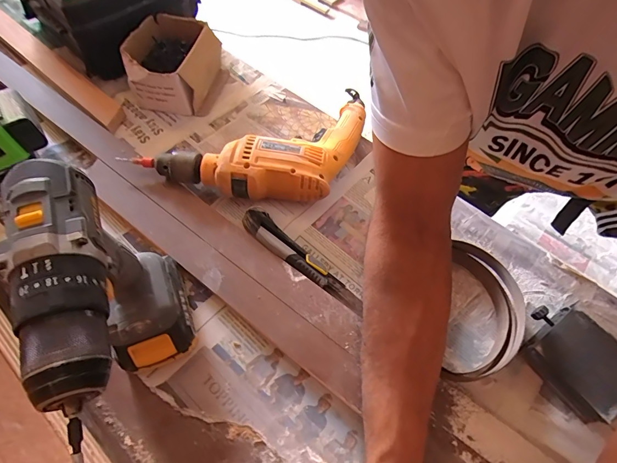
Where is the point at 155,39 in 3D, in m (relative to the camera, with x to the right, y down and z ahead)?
(-0.256, -0.322, 0.585)

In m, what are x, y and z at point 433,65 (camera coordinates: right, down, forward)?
(0.079, -0.104, 0.219)

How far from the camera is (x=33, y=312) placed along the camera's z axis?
0.188 metres

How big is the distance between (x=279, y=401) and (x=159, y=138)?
1.347ft

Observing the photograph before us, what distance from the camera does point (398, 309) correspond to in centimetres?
29.8

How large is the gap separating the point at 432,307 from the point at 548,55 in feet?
0.650

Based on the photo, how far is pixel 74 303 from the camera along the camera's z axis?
0.197 m

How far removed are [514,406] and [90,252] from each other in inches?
16.60

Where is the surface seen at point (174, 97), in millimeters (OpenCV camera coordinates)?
(-203, -203, 531)

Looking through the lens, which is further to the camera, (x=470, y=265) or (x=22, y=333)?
(x=470, y=265)

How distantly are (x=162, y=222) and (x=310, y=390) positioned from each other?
0.875 feet

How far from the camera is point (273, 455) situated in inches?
13.42

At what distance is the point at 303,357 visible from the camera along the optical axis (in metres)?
0.369

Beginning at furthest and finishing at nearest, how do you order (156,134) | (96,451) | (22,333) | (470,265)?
(156,134)
(470,265)
(96,451)
(22,333)

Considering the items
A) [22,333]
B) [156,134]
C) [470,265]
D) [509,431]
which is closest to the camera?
[22,333]

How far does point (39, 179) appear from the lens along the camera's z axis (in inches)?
8.85

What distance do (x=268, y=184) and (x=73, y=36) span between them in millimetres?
374

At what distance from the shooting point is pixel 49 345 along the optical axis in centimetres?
18.3

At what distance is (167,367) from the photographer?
374mm

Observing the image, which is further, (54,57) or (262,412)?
(54,57)

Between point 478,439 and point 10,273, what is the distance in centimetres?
40.5

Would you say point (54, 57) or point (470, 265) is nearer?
point (470, 265)

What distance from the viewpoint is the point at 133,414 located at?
35.6 cm
